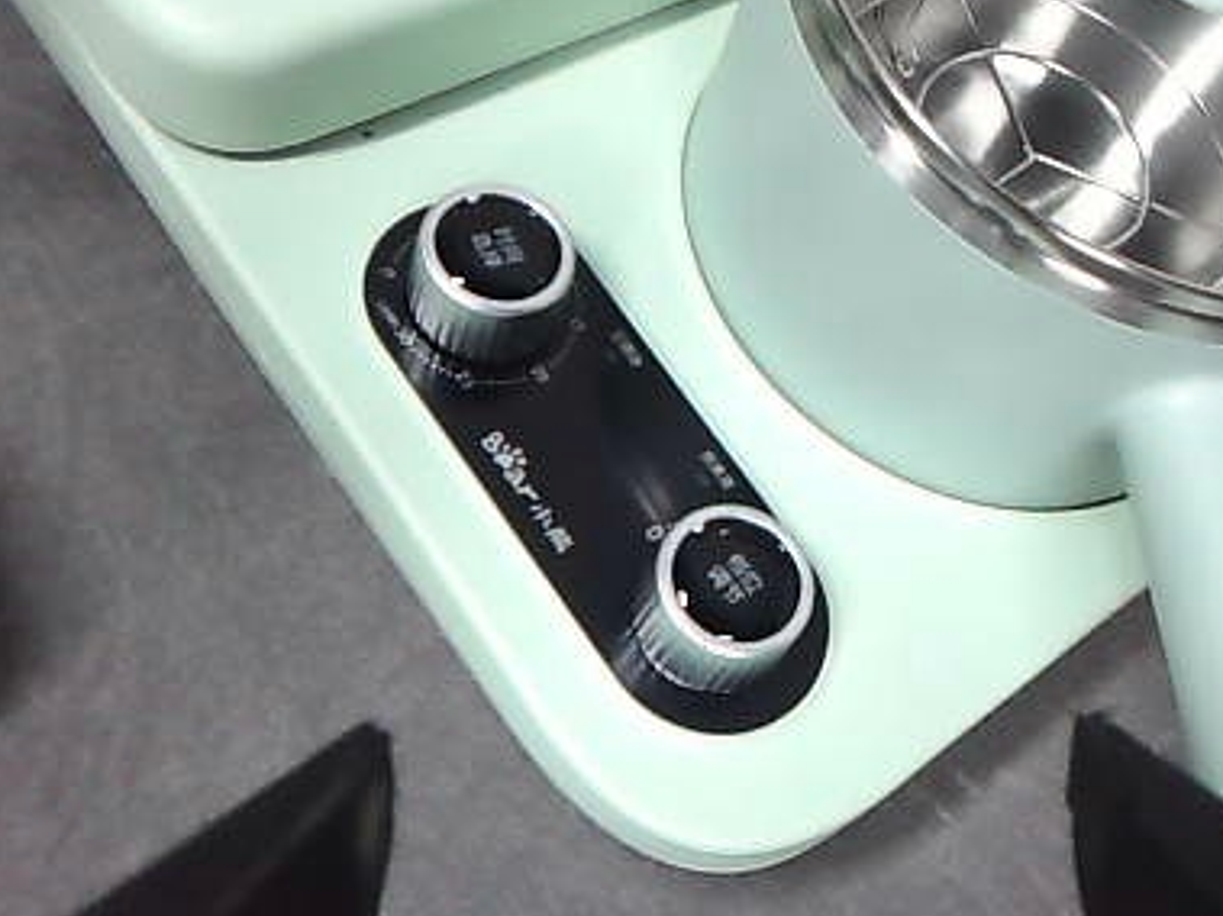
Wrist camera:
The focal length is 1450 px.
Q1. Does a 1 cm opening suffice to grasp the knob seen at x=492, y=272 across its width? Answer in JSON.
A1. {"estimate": false}

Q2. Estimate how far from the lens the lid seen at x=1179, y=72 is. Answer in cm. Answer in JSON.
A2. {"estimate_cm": 33.3}

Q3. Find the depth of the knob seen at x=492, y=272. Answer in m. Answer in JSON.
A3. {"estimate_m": 0.301}

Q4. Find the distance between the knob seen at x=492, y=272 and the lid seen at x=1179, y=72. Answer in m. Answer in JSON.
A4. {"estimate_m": 0.162}

